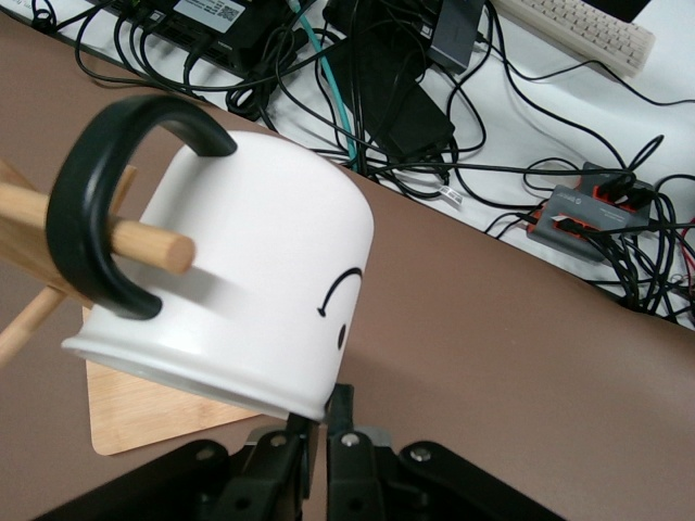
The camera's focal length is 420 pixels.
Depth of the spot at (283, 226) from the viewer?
Around 0.131 meters.
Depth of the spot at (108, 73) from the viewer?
Around 0.500 meters.
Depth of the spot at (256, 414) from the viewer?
Around 0.390 meters.
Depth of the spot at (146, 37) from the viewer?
Around 0.510 meters.
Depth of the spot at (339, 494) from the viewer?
Around 0.089 meters.
